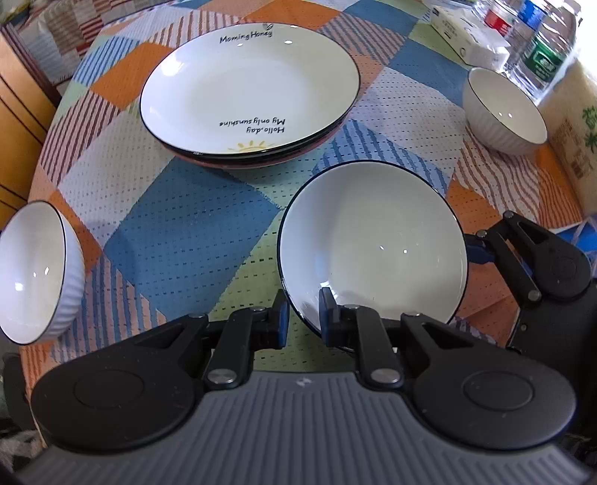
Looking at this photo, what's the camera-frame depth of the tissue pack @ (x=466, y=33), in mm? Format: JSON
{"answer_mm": 299}

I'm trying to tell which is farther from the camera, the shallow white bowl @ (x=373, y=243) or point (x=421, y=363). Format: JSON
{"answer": "shallow white bowl @ (x=373, y=243)"}

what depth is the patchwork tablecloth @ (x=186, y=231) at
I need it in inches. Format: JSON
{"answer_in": 8.3}

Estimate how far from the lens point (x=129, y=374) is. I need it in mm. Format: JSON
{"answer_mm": 54}

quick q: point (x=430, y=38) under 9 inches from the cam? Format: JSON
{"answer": false}

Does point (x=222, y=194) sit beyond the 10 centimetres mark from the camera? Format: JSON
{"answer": true}

